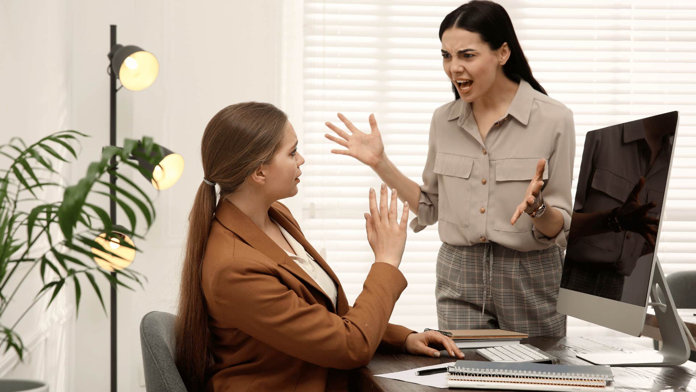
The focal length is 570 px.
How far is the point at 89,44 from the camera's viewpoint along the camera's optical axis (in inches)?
113

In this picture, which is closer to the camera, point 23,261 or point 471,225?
point 23,261

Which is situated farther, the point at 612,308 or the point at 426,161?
the point at 426,161

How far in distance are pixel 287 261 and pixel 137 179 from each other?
5.97ft

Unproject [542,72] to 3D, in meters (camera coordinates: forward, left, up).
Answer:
(3.20, -1.09, 0.69)

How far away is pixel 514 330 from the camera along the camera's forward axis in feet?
5.92

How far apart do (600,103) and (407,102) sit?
1095 mm

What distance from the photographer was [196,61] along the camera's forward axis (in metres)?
2.95

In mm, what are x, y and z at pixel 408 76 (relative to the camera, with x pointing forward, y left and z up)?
(3107, -330, 648)

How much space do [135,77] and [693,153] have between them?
3.02 meters

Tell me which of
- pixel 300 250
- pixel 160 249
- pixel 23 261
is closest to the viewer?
pixel 23 261

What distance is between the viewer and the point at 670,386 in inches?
45.5

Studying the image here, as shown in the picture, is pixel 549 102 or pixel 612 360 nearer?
pixel 612 360

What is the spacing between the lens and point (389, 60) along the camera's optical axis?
3.11 metres

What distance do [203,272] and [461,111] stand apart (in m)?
1.09

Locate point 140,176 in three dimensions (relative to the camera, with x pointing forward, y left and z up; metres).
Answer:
(2.89, 1.05, 0.10)

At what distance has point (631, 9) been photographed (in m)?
3.22

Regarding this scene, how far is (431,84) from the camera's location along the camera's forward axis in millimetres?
3143

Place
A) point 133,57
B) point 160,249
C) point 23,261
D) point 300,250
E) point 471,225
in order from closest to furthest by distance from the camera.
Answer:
1. point 23,261
2. point 300,250
3. point 471,225
4. point 133,57
5. point 160,249

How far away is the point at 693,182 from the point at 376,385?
112 inches

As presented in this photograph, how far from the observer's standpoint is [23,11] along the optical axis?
2.21 m

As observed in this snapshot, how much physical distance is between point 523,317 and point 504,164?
49 cm

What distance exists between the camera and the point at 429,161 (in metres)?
2.08
